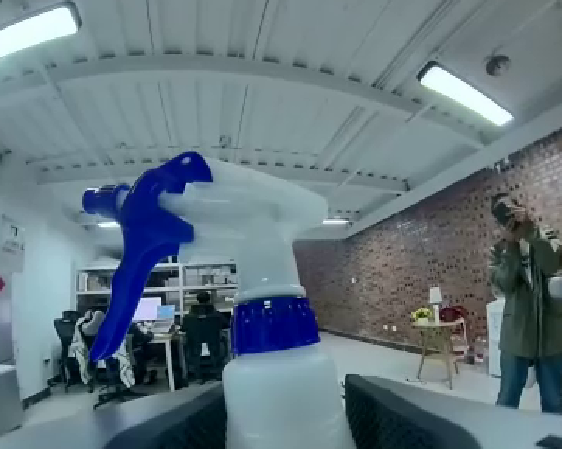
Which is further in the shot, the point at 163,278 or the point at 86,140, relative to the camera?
the point at 163,278

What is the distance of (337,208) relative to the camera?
184.65 inches

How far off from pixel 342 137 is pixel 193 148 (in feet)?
5.586

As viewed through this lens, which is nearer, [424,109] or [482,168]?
[424,109]

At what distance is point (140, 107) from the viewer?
6.361 ft

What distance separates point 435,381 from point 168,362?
318.1 centimetres

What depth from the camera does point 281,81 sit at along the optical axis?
1.679 meters

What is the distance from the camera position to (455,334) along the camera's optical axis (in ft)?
7.490

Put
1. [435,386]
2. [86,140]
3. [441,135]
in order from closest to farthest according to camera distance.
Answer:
[435,386], [86,140], [441,135]

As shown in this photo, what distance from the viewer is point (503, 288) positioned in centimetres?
86.5

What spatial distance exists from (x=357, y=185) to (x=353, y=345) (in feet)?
10.039

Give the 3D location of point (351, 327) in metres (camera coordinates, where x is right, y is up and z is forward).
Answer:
(1.620, -2.302, 4.842)

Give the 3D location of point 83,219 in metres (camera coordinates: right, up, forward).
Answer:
(-3.450, 0.210, 3.461)

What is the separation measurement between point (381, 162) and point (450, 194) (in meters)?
1.065

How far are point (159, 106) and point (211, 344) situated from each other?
2675 mm

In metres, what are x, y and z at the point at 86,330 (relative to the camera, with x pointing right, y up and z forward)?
(-1.940, -0.953, 1.771)

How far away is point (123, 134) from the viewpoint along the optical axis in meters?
2.197

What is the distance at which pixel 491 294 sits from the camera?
2.091m

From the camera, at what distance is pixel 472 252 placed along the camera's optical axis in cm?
241.8

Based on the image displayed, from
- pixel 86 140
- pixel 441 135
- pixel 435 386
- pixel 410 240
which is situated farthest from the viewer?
pixel 410 240

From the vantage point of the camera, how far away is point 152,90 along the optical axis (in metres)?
1.797

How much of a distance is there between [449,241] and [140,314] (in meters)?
4.481

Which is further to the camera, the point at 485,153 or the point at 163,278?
the point at 163,278
